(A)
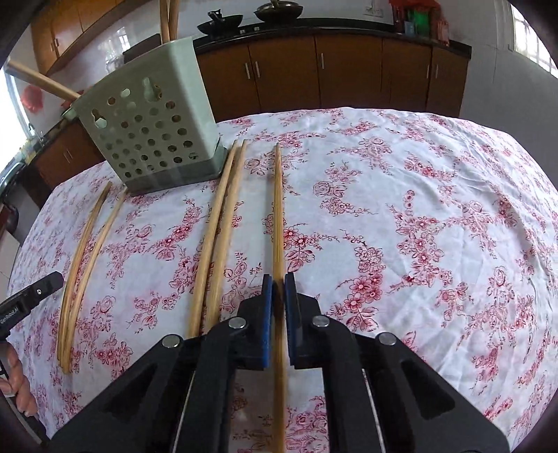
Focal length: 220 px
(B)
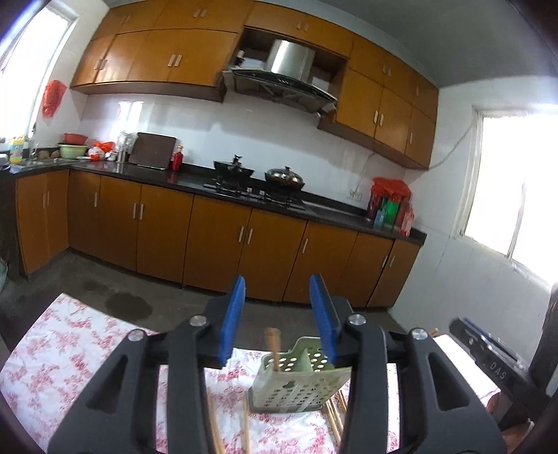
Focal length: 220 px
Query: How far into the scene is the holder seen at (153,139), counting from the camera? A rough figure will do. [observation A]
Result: ~0.16 meters.
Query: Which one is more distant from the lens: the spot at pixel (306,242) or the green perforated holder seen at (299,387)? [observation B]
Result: The spot at pixel (306,242).
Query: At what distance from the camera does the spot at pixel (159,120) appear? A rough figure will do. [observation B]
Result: ~1.48 meters.
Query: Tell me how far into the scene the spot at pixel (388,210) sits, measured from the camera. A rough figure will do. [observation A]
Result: ~0.15 meters.
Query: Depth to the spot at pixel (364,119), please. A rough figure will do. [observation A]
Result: ~0.24 meters.
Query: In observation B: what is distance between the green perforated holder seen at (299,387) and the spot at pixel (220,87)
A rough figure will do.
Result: ~1.66 meters.
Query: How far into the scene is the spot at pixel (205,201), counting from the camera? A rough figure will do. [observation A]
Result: ~0.18 meters.
